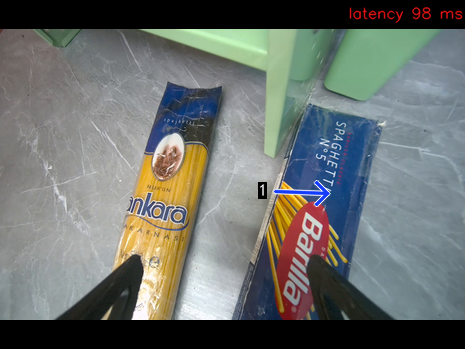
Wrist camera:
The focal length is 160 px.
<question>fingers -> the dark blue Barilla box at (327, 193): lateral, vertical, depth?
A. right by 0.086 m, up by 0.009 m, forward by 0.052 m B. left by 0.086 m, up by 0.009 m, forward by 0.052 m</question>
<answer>A</answer>
